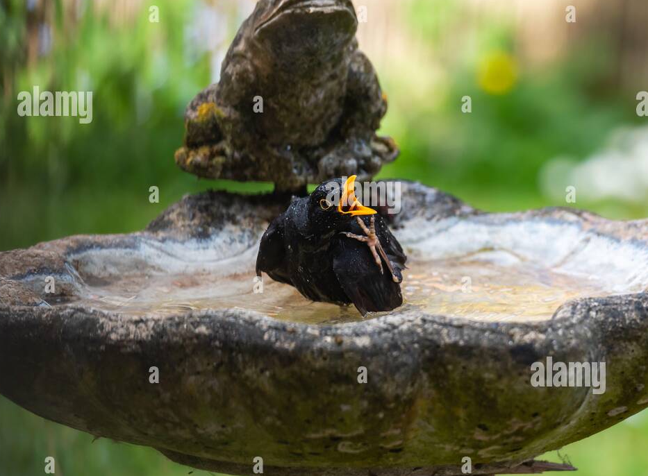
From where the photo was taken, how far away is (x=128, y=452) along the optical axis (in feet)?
15.6

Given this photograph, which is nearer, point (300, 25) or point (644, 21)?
point (300, 25)

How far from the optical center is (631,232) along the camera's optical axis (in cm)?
278

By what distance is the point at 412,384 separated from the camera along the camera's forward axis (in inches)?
72.2

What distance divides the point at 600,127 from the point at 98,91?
10.0 feet

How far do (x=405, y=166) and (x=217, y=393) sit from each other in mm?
4082

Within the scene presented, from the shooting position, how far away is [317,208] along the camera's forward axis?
2314 mm

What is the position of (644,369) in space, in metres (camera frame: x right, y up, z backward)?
(0.61, -0.25, -1.96)

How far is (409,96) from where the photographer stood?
5.84m

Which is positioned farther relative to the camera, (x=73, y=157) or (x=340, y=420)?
(x=73, y=157)

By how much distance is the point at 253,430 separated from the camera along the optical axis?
1.91m

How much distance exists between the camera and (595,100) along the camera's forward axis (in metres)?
6.32

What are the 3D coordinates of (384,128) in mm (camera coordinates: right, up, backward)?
(329, 595, -5677)

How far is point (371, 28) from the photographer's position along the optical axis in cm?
576

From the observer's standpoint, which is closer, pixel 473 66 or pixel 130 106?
pixel 130 106

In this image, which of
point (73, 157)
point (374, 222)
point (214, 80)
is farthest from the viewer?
point (214, 80)

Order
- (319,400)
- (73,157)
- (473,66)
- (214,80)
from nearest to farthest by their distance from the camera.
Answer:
(319,400)
(73,157)
(214,80)
(473,66)

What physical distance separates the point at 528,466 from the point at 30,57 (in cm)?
224

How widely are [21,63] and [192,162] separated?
3.20ft

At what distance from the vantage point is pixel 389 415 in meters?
1.85

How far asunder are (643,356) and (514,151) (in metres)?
4.13

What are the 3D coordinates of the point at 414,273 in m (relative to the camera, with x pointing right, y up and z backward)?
(0.25, -0.10, -2.86)

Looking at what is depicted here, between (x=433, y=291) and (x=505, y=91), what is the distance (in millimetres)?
3653
